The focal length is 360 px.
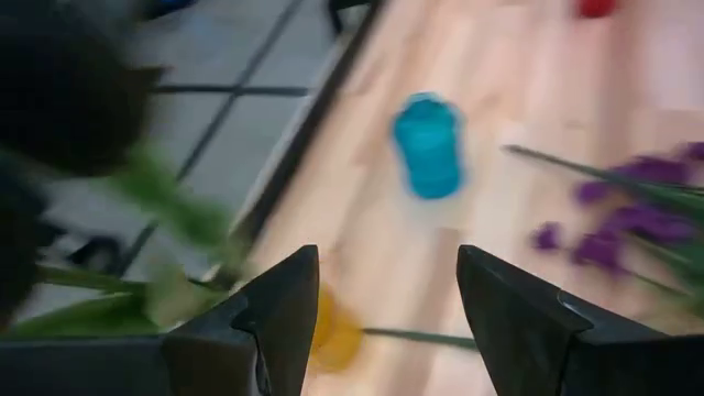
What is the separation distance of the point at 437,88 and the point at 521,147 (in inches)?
5.52

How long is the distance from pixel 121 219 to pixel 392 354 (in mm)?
1842

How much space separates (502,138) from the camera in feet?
1.285

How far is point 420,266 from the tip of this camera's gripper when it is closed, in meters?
0.245

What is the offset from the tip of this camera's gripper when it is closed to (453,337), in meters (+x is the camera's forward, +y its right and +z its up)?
(0.194, 0.074, -0.097)

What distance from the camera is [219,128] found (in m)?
1.936

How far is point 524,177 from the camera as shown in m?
0.360

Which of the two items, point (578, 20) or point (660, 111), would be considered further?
point (578, 20)

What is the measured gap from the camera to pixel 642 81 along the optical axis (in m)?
0.376

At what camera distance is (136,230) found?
165.9 centimetres

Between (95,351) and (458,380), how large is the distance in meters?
0.303

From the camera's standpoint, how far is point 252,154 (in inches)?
68.59

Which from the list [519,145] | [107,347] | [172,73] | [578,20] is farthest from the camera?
[172,73]

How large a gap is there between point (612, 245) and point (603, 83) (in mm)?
200

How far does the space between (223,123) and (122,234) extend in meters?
0.748

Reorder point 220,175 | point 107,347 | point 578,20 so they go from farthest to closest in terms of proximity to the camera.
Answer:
1. point 220,175
2. point 578,20
3. point 107,347

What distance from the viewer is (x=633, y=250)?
0.297 meters

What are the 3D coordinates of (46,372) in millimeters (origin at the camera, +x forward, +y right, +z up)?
(36, -31, -17)

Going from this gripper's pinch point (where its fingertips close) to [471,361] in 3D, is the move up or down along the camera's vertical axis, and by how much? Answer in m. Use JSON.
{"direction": "down", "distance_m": 0.112}

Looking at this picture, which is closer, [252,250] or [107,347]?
[107,347]

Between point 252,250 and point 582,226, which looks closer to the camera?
point 582,226

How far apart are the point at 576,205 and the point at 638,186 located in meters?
0.050

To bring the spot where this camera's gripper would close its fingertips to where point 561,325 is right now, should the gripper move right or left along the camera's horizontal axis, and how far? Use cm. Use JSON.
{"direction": "right", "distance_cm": 2.5}

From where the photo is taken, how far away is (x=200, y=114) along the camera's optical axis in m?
2.053

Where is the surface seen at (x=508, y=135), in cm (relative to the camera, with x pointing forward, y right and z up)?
(39.1, 16.9, 7.2)

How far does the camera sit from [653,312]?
0.886 feet

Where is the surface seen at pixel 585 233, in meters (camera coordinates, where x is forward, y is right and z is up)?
(0.315, 0.205, -0.029)
